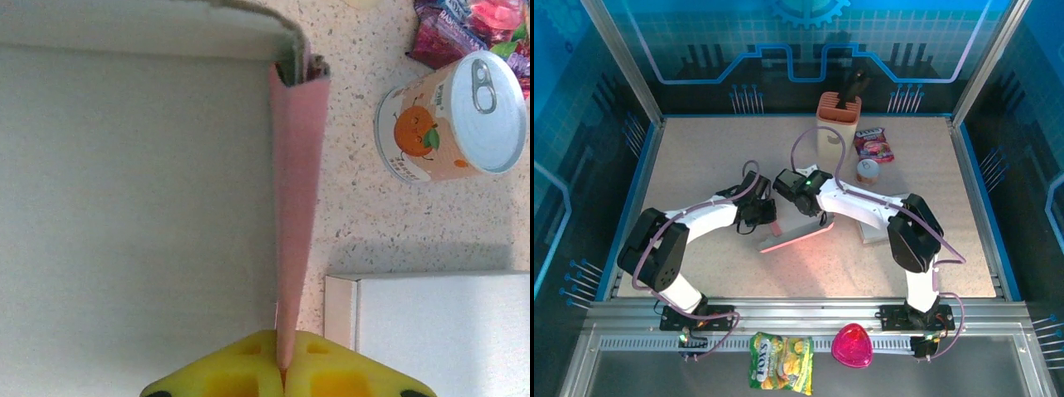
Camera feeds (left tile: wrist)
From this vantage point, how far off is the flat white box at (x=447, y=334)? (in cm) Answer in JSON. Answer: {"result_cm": 23.9}
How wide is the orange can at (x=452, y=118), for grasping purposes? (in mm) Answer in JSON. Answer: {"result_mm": 68}
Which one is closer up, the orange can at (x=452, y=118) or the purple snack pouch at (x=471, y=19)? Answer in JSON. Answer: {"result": "orange can"}
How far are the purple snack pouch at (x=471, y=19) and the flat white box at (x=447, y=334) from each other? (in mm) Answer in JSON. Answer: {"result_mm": 235}
